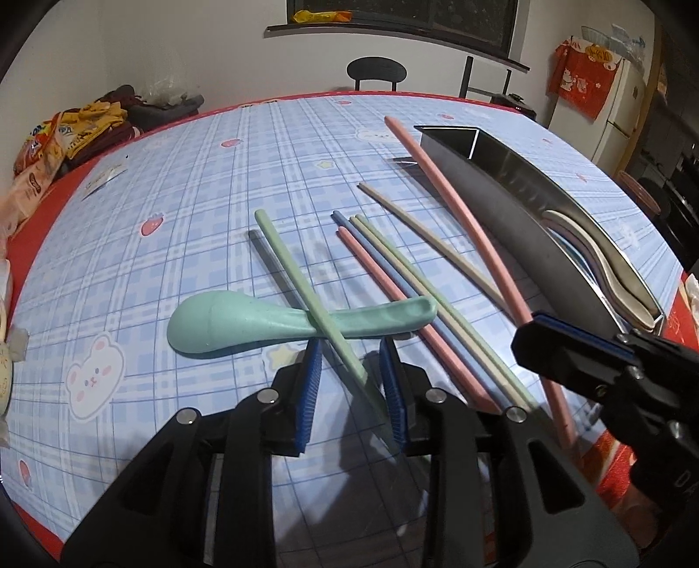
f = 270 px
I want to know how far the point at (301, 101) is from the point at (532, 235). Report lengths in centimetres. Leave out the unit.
43.8

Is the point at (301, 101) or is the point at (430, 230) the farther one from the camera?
point at (301, 101)

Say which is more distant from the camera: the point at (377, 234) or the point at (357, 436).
point at (377, 234)

